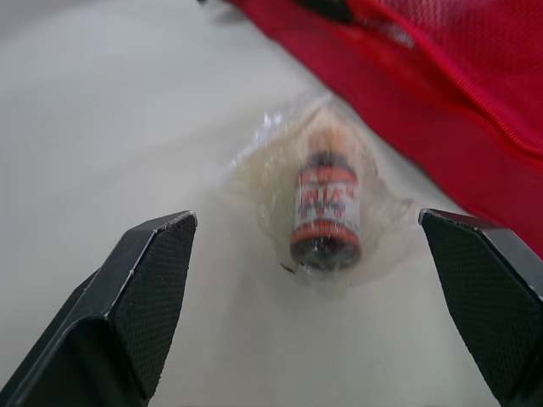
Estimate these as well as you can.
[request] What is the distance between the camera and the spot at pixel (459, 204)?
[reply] 153 millimetres from the camera.
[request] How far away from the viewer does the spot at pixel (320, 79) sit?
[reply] Maybe 197 millimetres.
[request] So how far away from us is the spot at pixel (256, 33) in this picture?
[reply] About 221 millimetres from the camera.
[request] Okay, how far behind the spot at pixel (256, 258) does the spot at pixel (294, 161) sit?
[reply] It's 27 millimetres deeper.
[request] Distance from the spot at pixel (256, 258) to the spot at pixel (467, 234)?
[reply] It's about 79 millimetres.
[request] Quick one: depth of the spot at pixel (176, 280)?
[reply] Estimated at 82 millimetres.
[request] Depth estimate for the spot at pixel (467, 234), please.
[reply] 76 millimetres or so.
